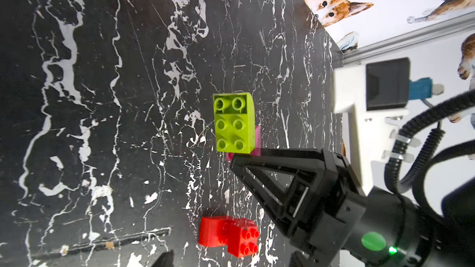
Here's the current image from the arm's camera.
the lime green brick at column 234, row 109 relative offset (hand frame) (metres; positive means right and up and forward): [0.001, 0.044, 0.093]
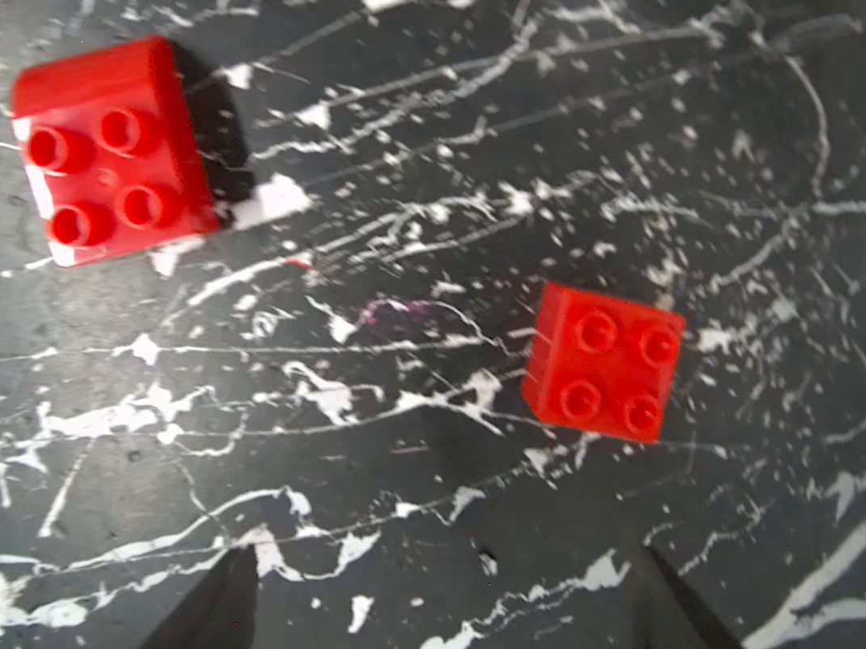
the red lego at column 103, row 123 relative offset (hand frame) (metres; positive means right and up and forward): [-0.075, 0.062, 0.056]
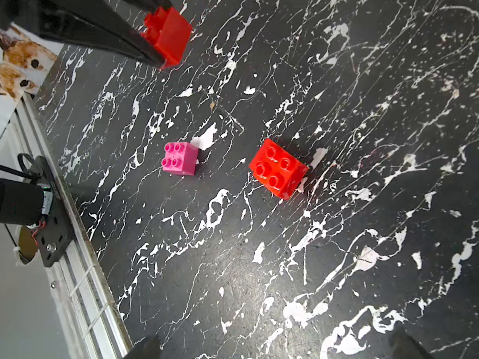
the red lego at column 279, row 171 relative offset (hand frame) (metres; use signs: + is right and up and forward): [-0.001, 0.008, 0.142]
